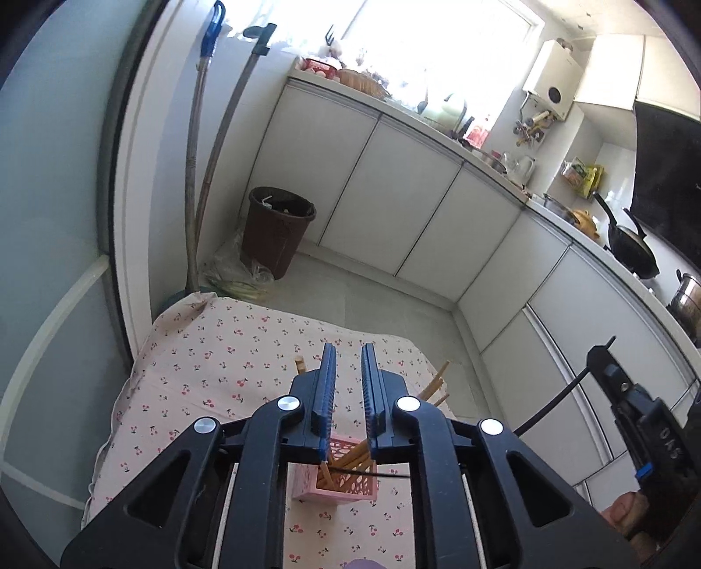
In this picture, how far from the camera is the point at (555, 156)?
1195 mm.
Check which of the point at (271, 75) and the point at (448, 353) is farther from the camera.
The point at (448, 353).
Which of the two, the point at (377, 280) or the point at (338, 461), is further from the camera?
The point at (377, 280).
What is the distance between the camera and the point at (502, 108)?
1253 mm.
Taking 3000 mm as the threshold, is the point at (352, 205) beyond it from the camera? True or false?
False.
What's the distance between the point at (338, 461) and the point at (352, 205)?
1015 mm.
